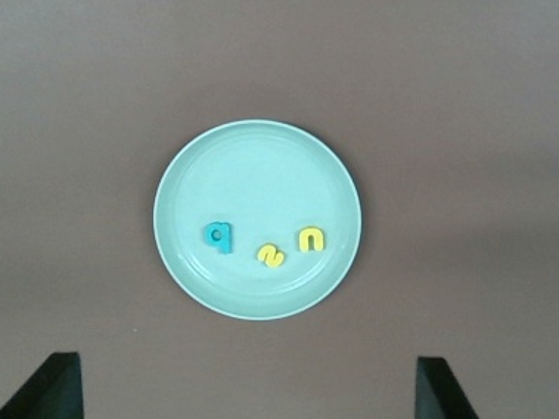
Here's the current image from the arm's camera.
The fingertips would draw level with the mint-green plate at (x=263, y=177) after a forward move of 0.393 m.
